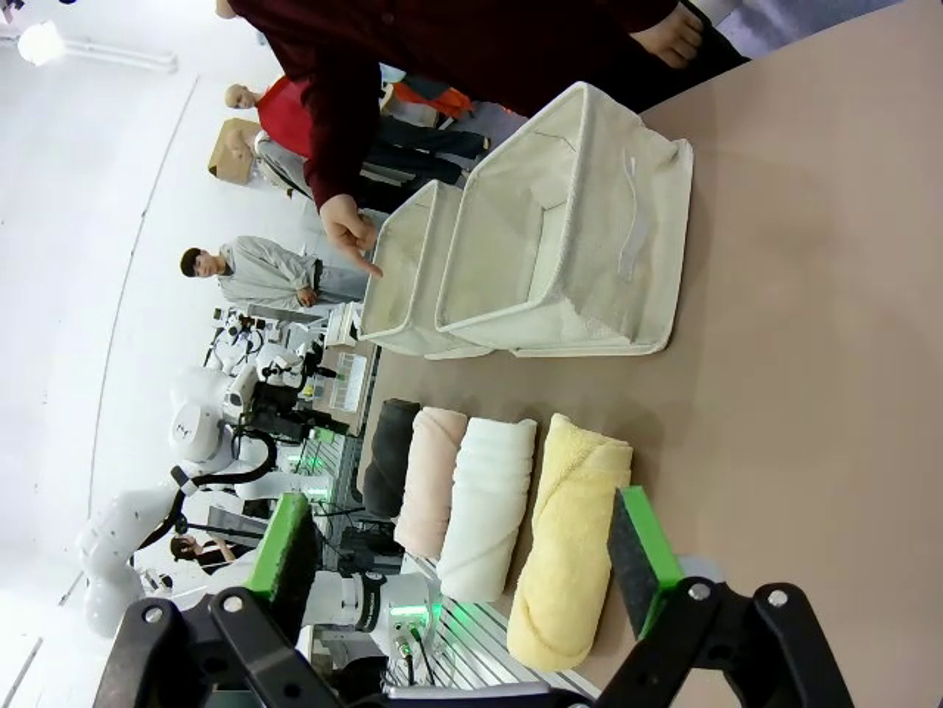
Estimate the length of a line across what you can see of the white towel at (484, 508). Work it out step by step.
True size ≈ 7.8 cm
Opposite edges: (453, 503), (523, 515)
Size in pixels = √((523 - 453)² + (515 - 503)²) = 71 px
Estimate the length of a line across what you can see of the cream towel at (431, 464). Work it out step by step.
True size ≈ 21.5 cm
Opposite edges: (415, 555), (442, 409)
Size in pixels = √((442 - 415)² + (555 - 409)²) = 148 px
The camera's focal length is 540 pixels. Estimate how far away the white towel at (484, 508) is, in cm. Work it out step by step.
Depth = focal length · true size / size in pixels = 540 · 7.8 / 71 = 59.3 cm
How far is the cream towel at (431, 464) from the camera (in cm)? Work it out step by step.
Depth = focal length · true size / size in pixels = 540 · 21.5 / 148 = 78.4 cm
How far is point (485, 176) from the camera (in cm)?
65.9
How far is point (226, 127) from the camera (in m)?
4.208
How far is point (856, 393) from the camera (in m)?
0.286
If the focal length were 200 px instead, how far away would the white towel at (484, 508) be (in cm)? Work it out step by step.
Depth = focal length · true size / size in pixels = 200 · 7.8 / 71 = 22.0 cm
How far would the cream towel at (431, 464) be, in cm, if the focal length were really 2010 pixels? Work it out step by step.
Depth = focal length · true size / size in pixels = 2010 · 21.5 / 148 = 292.0 cm
